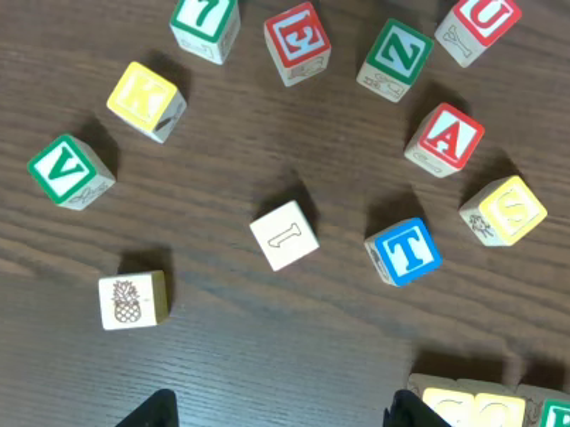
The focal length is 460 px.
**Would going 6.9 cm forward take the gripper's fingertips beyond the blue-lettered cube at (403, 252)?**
no

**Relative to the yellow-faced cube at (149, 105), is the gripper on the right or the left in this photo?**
right

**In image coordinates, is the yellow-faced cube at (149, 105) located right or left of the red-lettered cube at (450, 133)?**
left

